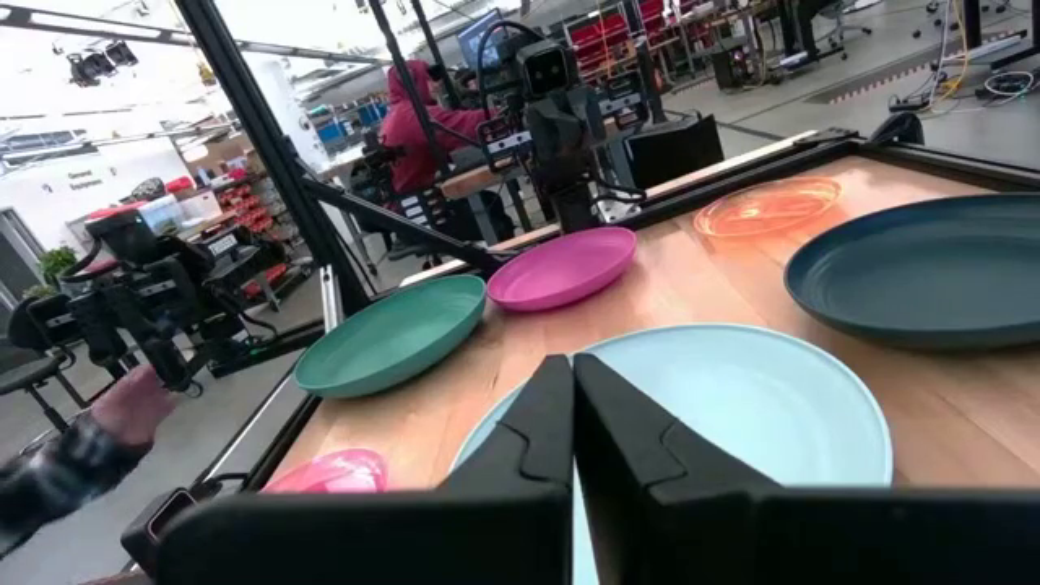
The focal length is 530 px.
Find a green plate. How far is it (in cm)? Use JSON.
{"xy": [407, 332], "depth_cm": 68.3}
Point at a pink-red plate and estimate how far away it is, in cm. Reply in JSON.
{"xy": [564, 268], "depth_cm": 68.6}
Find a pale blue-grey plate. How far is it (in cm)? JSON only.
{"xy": [756, 389], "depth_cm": 35.0}
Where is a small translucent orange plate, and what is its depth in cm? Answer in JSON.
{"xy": [767, 208], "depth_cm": 63.0}
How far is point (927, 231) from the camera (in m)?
0.428
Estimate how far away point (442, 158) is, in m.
2.079
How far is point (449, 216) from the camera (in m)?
2.130
